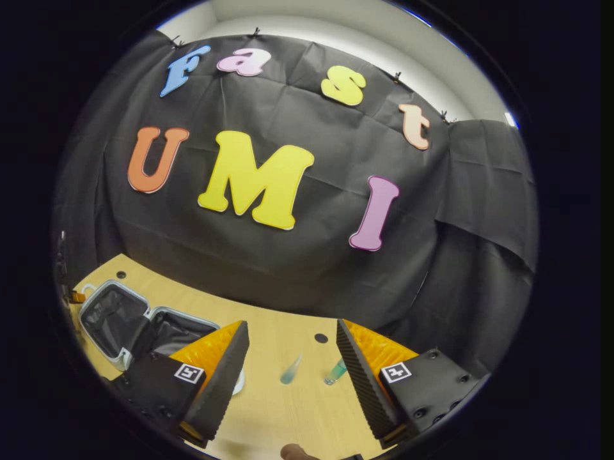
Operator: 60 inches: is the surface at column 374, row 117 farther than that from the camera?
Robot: nope
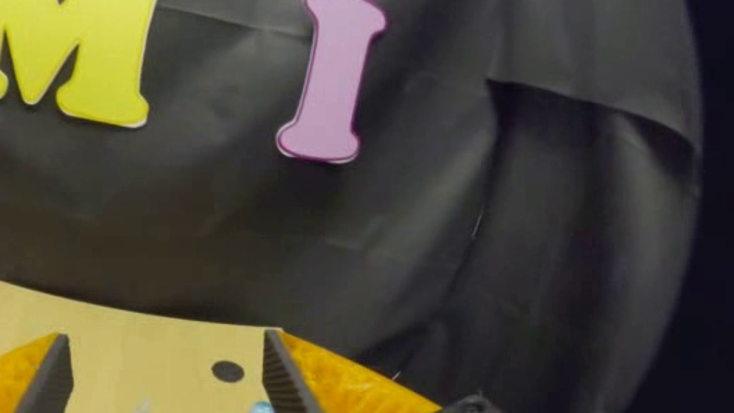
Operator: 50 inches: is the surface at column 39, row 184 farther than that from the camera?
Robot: nope
